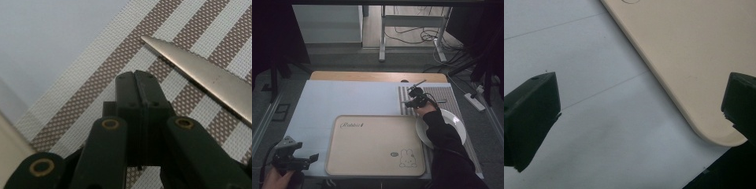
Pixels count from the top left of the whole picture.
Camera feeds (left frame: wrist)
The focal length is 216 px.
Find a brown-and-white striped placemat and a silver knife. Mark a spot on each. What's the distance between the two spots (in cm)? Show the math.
Brown-and-white striped placemat: at (222, 12), depth ≈ 13.2 cm
Silver knife: at (242, 97), depth ≈ 11.7 cm
Gap in the image plane ≈ 5.1 cm
Depth gap = 13.2 - 11.7 = 1.5 cm
Distance = sqrt(gap in the image plane^2 + depth gap^2) = sqrt(5.1^2 + 1.5^2) = 5.3 cm
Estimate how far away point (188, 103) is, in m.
0.119
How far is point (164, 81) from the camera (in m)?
0.123
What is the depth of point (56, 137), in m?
0.118
